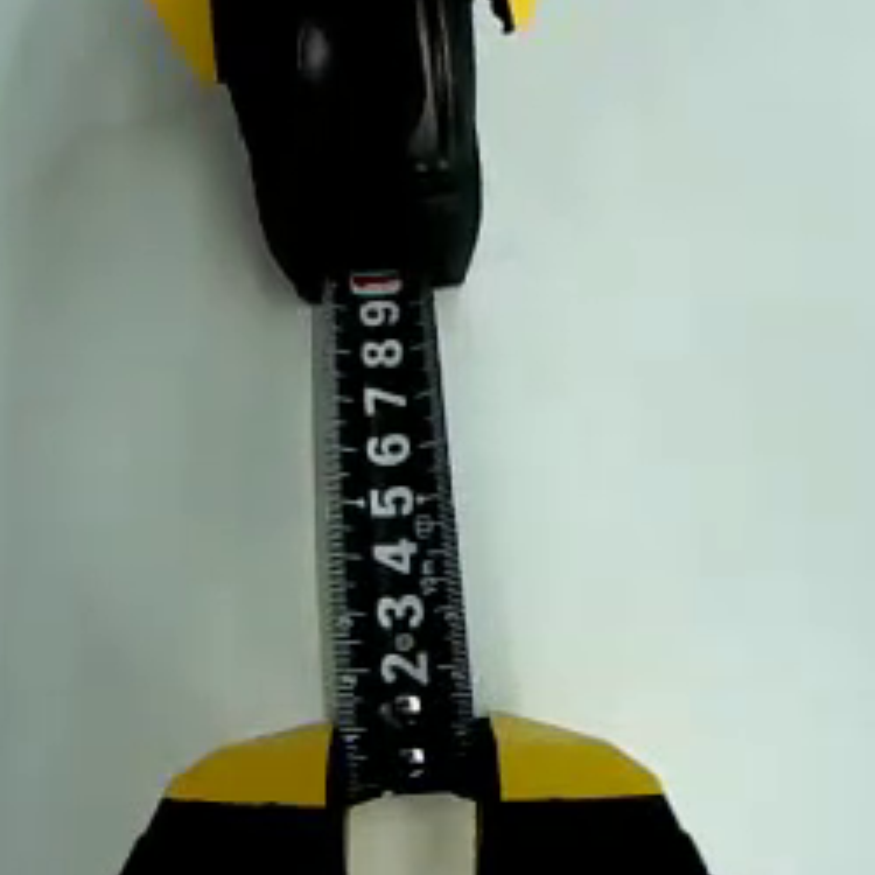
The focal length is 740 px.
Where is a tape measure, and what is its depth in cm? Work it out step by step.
Location: (383, 425)
Edges: (325, 539), (457, 530)
Size in pixels = sqrt((457 - 325)^2 + (539 - 530)^2) = 132 px
Physical size ≈ 2.3 cm
Depth = focal length * physical size / size in pixels = 740 * 2.3 / 132 = 12.9 cm
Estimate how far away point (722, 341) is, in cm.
15.4
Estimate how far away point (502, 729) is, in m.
0.10
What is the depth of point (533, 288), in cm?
16.2
